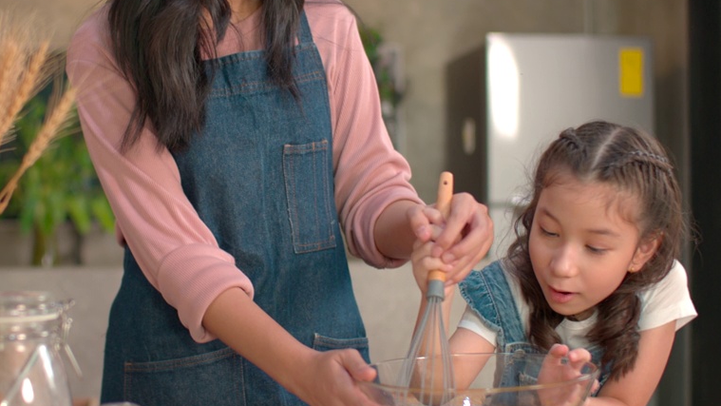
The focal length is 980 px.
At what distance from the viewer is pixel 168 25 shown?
1.27 m

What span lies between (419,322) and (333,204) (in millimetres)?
362

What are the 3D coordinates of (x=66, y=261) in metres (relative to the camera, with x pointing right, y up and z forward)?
(-1.47, -0.30, 4.85)

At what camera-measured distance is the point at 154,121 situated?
1.27 m

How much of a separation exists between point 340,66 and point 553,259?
1.37 feet

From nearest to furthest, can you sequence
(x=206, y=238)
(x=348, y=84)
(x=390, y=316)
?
(x=206, y=238) < (x=348, y=84) < (x=390, y=316)

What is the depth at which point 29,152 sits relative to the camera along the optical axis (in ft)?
3.27

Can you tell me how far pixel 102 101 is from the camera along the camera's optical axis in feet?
4.23

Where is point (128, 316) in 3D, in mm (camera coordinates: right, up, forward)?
(-333, -163, 1399)

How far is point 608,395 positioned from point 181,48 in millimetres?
752

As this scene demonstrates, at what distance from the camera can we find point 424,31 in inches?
209

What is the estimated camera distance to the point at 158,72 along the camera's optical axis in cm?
127

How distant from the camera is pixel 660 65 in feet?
15.4

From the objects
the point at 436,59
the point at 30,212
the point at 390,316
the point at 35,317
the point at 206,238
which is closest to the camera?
the point at 35,317

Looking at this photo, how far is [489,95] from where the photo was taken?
14.2 feet

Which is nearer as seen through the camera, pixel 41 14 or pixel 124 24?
pixel 124 24

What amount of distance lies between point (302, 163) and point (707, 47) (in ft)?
10.1

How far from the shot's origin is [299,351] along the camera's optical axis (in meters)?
1.10

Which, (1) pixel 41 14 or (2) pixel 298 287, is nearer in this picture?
(2) pixel 298 287

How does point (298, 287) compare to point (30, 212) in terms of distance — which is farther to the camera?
point (30, 212)

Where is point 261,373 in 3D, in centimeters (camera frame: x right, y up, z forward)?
(-14, -24, 135)

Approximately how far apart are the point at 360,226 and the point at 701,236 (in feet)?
9.95

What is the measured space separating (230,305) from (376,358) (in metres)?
2.40
